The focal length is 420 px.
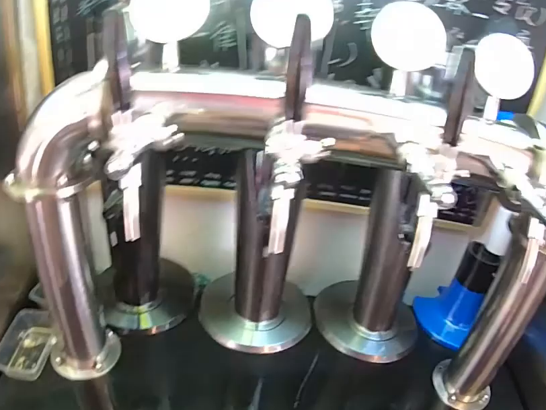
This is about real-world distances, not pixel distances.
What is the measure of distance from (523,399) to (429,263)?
0.466m

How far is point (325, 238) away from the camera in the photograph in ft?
3.567

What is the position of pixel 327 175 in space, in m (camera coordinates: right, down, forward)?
(0.125, -0.069, 0.948)

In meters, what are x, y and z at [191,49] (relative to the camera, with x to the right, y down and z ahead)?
(-0.155, -0.320, 0.790)

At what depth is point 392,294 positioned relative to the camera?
0.817 m

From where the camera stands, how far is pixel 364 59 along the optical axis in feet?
2.642

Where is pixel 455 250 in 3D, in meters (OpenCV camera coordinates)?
(0.495, 0.105, 1.041)

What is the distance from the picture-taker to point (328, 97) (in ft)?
1.977

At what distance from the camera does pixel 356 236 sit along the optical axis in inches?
43.09

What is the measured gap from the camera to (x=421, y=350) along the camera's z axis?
1.286 metres

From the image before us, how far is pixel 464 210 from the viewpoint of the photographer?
1003 mm

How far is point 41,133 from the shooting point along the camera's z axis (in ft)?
1.631

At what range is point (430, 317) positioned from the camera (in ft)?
3.149
